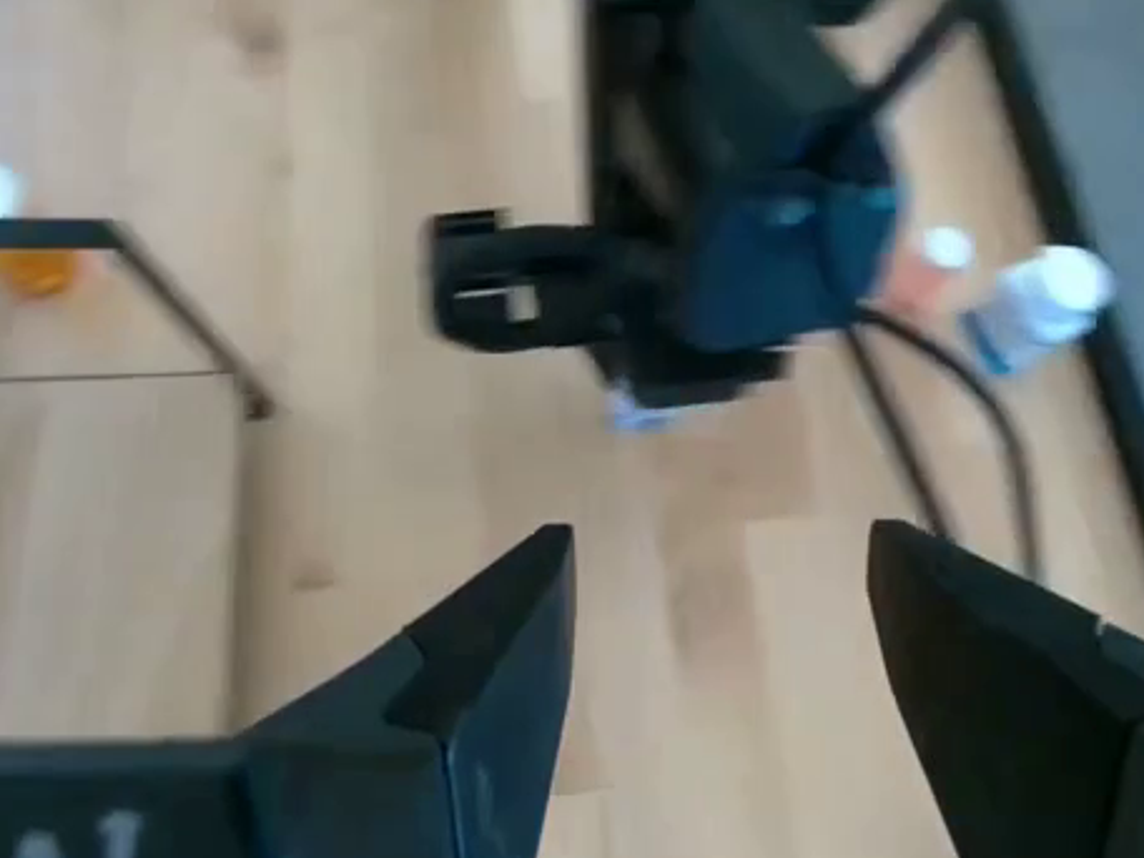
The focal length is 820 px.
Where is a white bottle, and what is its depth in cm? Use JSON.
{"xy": [1052, 289], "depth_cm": 43.3}
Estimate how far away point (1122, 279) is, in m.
1.561
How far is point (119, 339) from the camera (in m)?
0.438
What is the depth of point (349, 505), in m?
0.428
